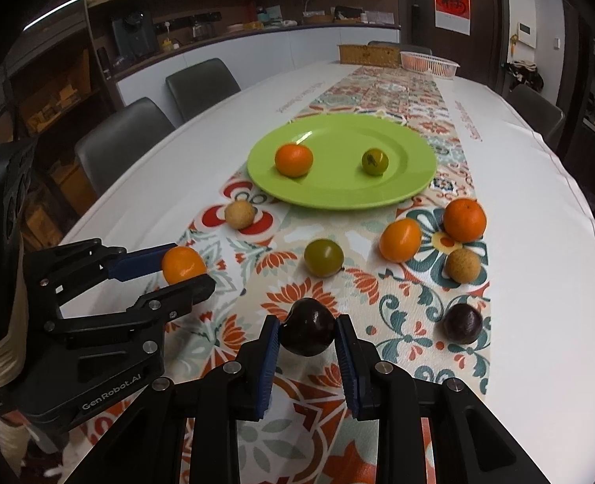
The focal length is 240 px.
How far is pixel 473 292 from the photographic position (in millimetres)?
149

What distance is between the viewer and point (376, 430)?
104mm

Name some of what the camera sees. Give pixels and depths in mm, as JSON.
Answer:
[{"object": "green fruit", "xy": [324, 257], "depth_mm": 165}, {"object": "dark plum", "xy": [309, 327], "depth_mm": 108}]

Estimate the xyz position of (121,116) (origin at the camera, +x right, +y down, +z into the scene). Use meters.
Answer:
(-0.644, -0.469, 0.625)

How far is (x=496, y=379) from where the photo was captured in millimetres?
103

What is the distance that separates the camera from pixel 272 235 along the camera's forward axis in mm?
216

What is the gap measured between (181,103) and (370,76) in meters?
0.78

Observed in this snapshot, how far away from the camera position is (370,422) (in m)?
0.11

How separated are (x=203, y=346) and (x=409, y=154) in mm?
288

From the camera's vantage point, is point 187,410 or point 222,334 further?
point 222,334

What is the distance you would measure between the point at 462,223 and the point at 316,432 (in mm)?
186

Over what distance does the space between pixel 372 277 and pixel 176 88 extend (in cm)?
113.8

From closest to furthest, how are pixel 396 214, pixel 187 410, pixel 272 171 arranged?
pixel 187 410 < pixel 396 214 < pixel 272 171

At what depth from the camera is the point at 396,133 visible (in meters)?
0.28

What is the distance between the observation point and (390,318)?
15.0 cm

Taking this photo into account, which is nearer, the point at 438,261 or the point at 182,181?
the point at 438,261

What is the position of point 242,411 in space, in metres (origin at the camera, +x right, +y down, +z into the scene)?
(-0.018, 0.053, 0.062)

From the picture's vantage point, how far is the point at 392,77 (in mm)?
626
